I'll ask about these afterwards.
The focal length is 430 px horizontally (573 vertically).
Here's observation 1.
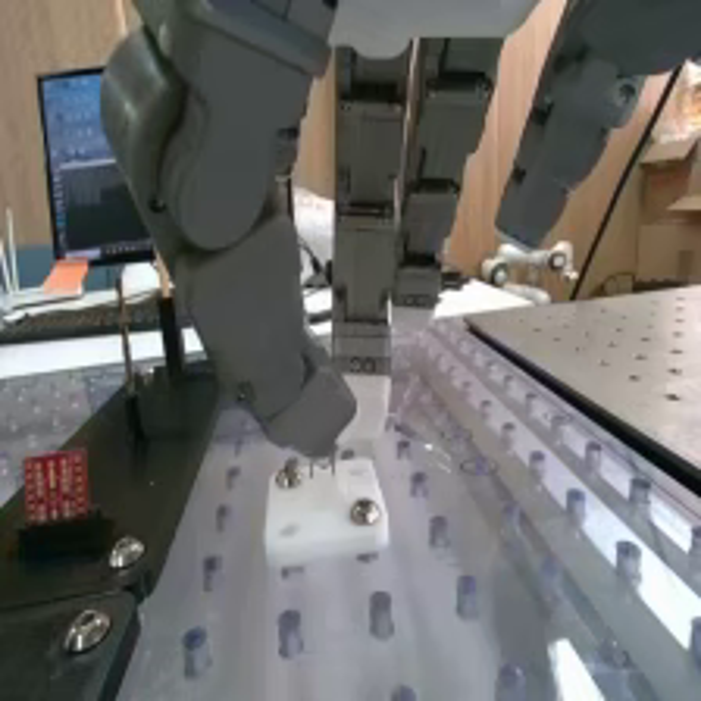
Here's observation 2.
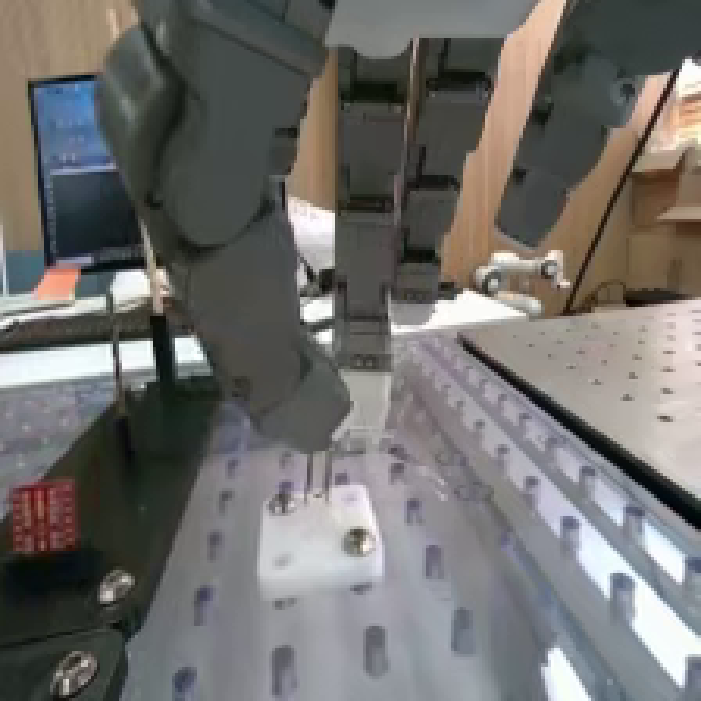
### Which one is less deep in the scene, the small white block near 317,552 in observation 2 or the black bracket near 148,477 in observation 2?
the small white block

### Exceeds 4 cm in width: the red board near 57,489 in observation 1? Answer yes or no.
no

